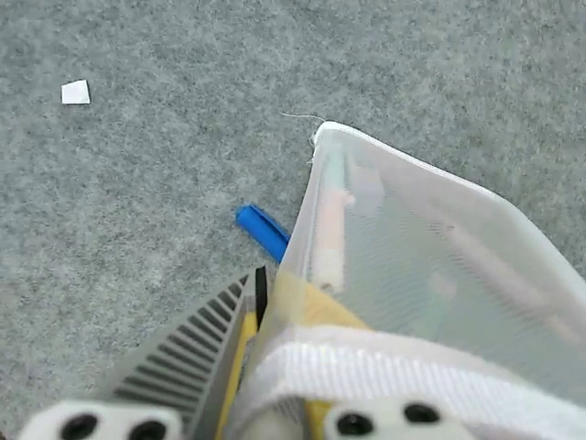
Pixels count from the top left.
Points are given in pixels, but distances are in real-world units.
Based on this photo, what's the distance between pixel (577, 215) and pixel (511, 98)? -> 8.4 centimetres
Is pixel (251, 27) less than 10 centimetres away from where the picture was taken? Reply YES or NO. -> NO
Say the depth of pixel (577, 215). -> 24.8 centimetres
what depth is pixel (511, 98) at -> 22.8 centimetres
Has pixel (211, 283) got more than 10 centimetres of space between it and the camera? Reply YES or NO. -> YES
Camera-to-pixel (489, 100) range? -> 22.7 centimetres
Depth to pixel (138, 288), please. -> 24.1 centimetres
